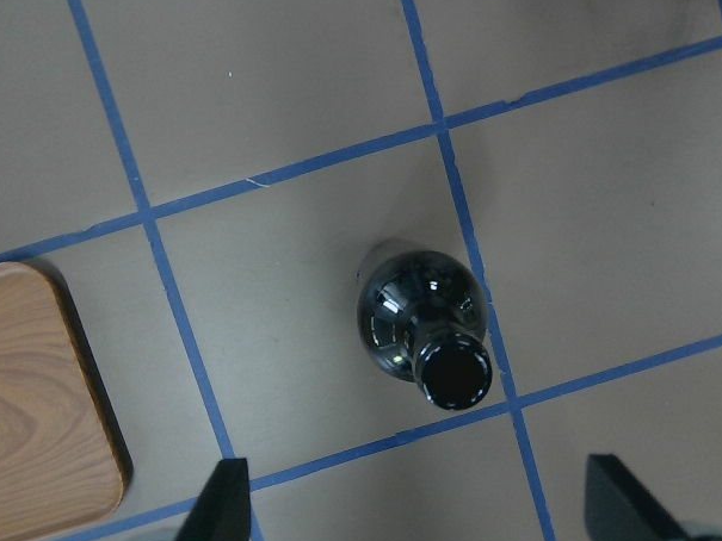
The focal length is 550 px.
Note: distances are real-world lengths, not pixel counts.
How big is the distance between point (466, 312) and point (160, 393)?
11.47 inches

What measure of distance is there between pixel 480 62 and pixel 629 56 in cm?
12.0

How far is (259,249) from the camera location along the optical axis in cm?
44.8

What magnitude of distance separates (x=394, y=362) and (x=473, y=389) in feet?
0.286

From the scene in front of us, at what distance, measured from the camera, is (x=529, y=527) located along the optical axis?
48.4cm

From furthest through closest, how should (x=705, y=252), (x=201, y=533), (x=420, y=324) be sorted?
1. (x=705, y=252)
2. (x=420, y=324)
3. (x=201, y=533)

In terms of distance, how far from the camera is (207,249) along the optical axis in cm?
44.7

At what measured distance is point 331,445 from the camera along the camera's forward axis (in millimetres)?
469

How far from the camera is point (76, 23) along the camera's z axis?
423 millimetres

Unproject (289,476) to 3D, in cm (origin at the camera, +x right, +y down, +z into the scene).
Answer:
(-6.1, 17.5, 47.2)

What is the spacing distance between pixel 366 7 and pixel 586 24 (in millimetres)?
173

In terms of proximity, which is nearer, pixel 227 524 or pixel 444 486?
pixel 227 524

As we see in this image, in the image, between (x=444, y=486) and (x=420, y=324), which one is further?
(x=444, y=486)

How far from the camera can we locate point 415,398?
1.529 feet

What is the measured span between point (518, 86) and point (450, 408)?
31.7 cm

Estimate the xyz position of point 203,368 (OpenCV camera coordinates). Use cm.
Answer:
(-13.0, 8.1, 45.8)

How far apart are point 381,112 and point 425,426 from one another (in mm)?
262

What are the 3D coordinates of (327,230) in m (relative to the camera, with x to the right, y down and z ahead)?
(-0.027, -0.032, 0.447)

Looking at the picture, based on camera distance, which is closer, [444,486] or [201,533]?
[201,533]

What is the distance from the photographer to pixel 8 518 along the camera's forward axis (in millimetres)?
468

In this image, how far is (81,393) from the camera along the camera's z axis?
1.496 feet

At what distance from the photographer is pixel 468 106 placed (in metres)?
0.438

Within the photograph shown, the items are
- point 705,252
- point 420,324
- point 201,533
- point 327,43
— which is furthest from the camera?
point 705,252
